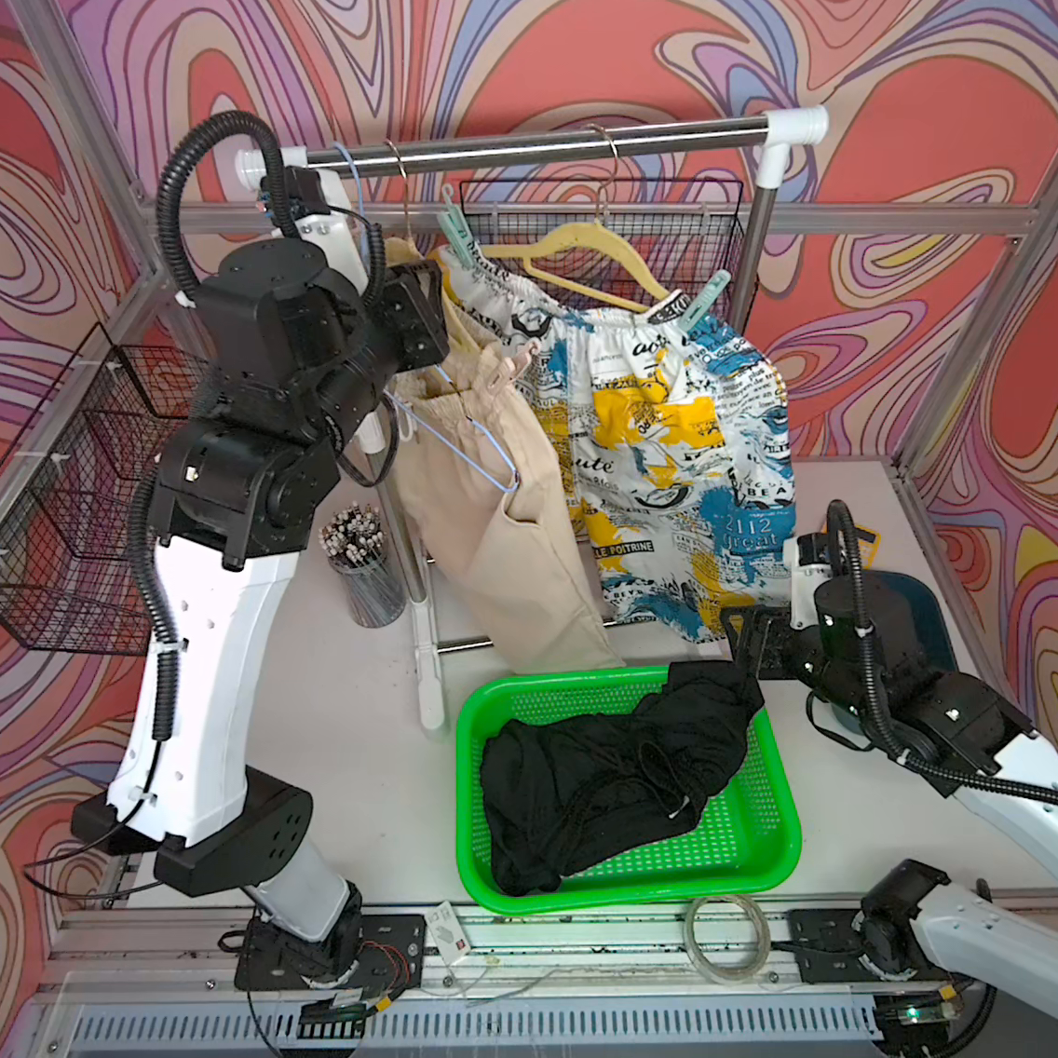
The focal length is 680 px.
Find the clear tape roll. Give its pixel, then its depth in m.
(722, 975), 0.721 m
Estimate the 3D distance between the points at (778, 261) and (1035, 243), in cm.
33.1
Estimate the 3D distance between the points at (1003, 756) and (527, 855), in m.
0.500
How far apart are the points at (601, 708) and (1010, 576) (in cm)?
63.1
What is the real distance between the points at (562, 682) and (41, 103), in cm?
88.4
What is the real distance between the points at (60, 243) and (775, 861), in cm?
105.8
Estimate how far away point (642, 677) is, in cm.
85.8
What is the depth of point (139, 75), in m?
0.792
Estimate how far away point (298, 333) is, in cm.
37.3
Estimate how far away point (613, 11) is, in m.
0.765
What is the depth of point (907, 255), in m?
0.974
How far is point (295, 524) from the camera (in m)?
0.392
